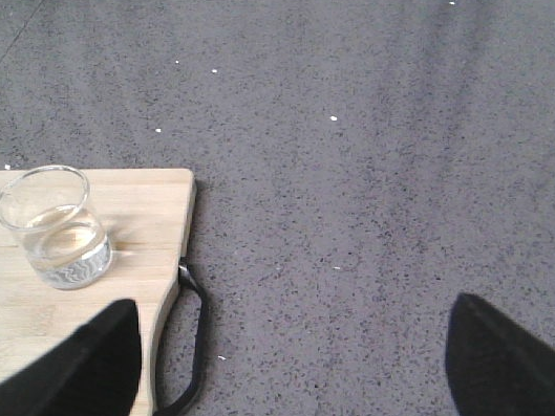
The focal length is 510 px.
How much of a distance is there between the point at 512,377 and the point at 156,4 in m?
0.610

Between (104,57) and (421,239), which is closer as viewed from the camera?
(421,239)

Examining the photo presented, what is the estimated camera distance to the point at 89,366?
0.290 ft

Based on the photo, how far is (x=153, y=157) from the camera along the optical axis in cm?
42.4

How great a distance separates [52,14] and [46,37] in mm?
51

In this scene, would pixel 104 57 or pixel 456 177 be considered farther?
pixel 104 57

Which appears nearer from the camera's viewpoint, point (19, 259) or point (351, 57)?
point (19, 259)

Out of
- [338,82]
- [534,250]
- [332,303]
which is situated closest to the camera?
[332,303]

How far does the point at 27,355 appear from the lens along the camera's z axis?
288mm

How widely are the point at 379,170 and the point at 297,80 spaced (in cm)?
14.4

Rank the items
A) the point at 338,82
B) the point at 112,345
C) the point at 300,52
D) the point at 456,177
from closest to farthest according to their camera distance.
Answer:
the point at 112,345 < the point at 456,177 < the point at 338,82 < the point at 300,52

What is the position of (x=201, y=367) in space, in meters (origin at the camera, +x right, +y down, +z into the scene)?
(-0.043, 0.090, 0.298)

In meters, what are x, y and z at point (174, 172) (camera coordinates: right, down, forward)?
(-0.076, -0.027, 0.385)

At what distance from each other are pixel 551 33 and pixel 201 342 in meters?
0.496

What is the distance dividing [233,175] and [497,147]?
8.66 inches

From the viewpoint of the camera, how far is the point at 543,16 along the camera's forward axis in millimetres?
569

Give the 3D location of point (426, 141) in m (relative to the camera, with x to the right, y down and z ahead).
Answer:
(0.126, -0.056, 0.427)

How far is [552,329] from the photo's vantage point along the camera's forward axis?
12.05 inches

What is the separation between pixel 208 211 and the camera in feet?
1.252

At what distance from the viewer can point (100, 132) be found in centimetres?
44.8

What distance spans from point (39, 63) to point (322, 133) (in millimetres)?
300

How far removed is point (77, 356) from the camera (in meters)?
0.089

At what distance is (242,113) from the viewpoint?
46.1cm
